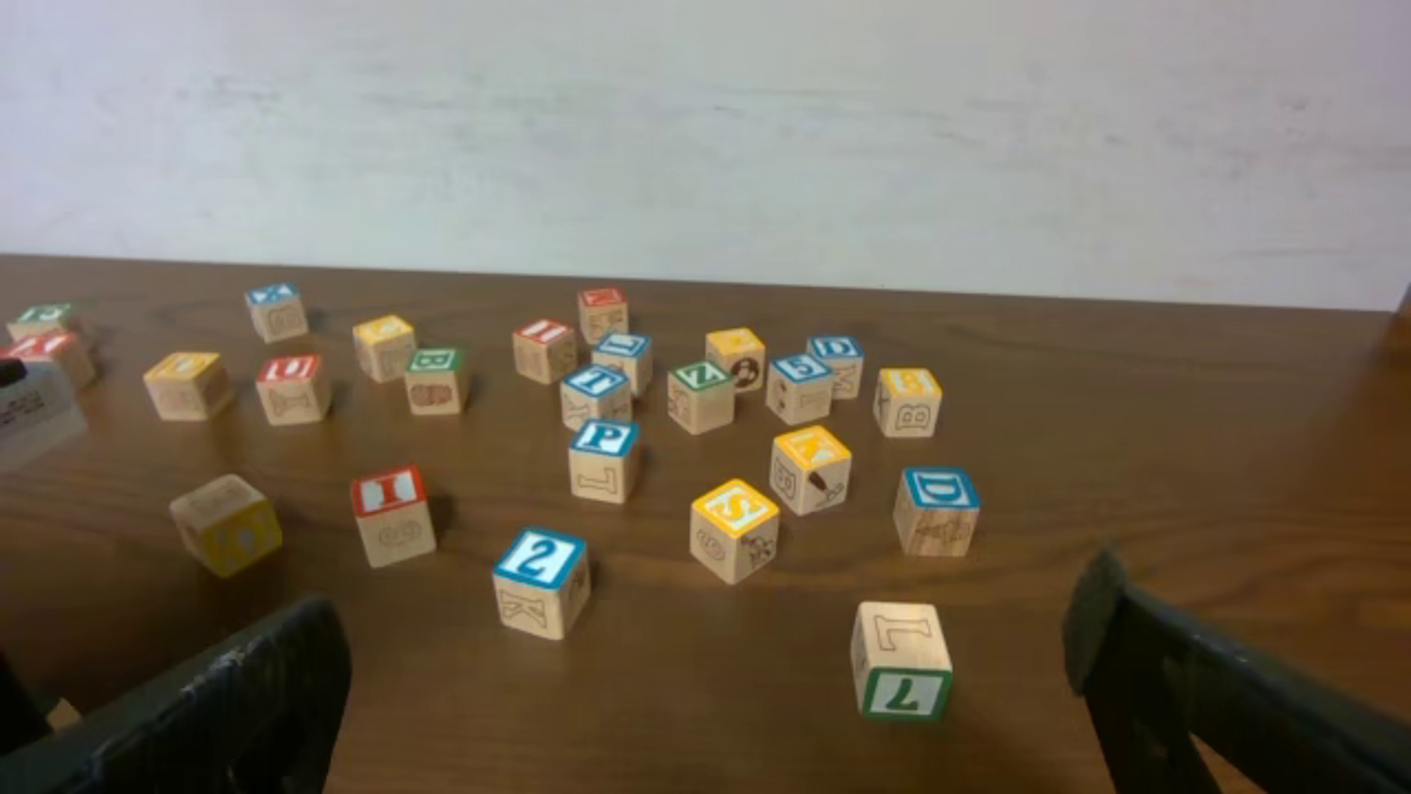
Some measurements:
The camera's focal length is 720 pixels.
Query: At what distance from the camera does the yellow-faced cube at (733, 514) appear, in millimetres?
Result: 312 mm
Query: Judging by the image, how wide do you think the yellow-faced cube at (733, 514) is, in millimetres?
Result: 45 mm
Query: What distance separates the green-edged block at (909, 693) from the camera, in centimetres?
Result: 25.6 cm
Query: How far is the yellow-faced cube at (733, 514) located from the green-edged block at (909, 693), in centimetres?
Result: 9.9 cm
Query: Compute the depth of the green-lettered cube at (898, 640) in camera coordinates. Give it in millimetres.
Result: 256 mm
